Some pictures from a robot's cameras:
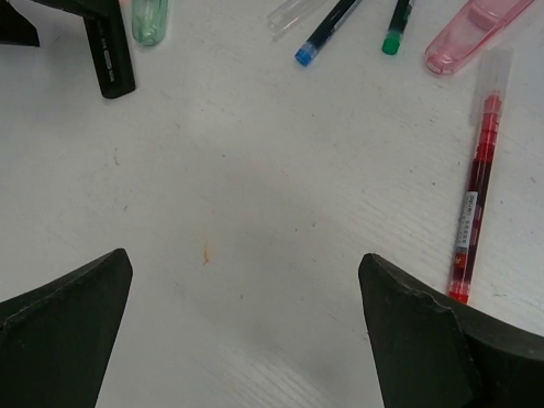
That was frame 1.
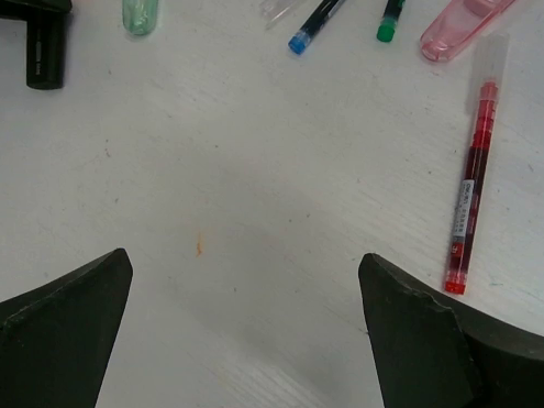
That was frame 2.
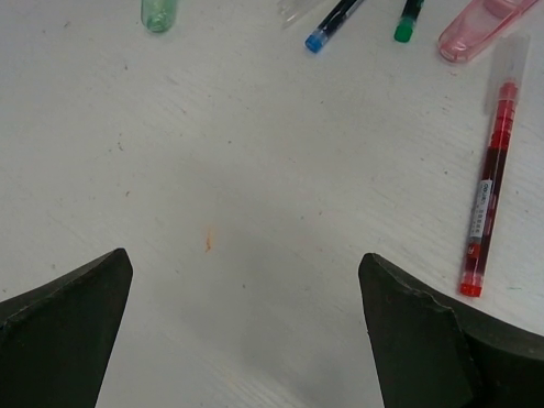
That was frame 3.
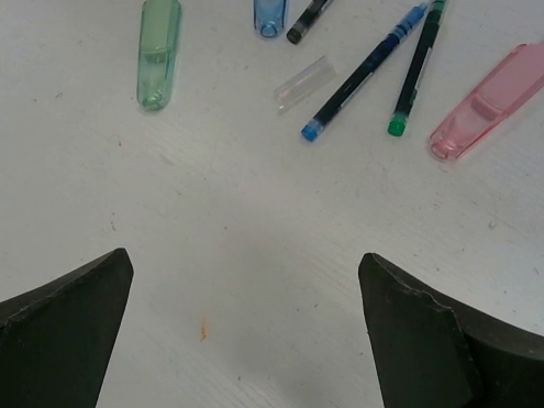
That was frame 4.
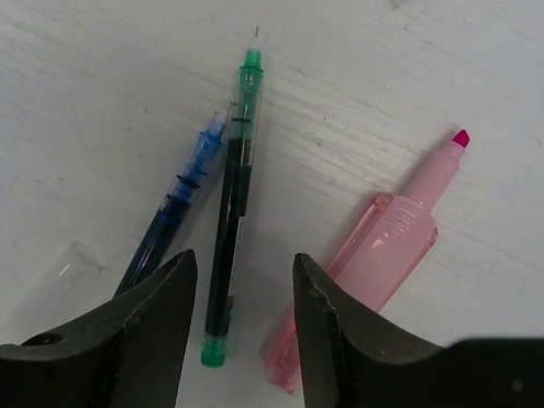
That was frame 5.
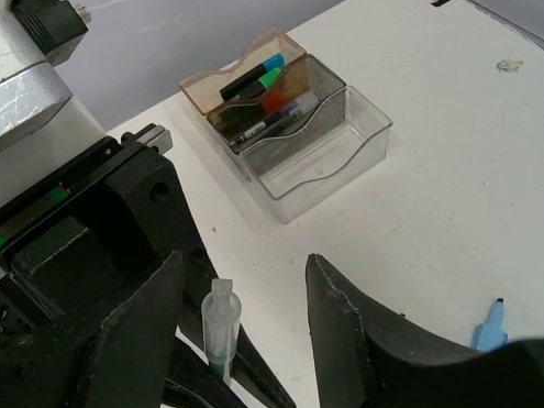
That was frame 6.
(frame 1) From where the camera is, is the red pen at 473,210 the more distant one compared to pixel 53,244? no
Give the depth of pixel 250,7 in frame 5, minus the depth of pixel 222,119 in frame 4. -13.1cm
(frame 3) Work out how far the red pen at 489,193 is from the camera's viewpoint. 21.5cm
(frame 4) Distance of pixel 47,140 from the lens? 29.9cm
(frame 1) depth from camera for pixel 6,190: 29.5cm
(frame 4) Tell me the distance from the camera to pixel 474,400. 7.2cm
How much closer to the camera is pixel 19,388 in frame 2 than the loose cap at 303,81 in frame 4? 19.1cm
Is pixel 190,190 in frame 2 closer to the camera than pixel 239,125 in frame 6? yes
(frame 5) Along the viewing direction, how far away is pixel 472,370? 3.4cm
